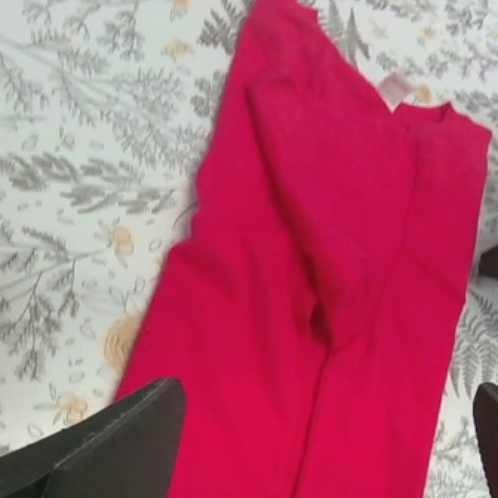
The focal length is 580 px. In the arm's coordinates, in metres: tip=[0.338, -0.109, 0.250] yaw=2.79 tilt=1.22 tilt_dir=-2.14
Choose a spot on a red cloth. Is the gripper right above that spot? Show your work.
Red cloth: pixel (303, 314)
Going straight down, the gripper lands at: (126, 448)
Gap right in the picture ≈ 0.108 m
Gap up in the picture ≈ 0.096 m
Picture right, in the arm's axes = (cos(yaw), sin(yaw)) = (cos(2.79), sin(2.79)) = (-0.939, 0.344)
Picture up, in the arm's axes = (-sin(yaw), cos(yaw)) = (-0.344, -0.939)
Move = gap right × picture right + gap up × picture up = 0.108 × (-0.939, 0.344) + 0.096 × (-0.344, -0.939) = (-0.134, -0.053) m
New position = tip + move = (0.338, -0.109) + (-0.134, -0.053) = (0.204, -0.162) m
Length of the move = √((-0.134)² + (-0.053)²) = 0.144 m
Lined up (within 0.02 m)? 0.144 ≥ 0.02, so no
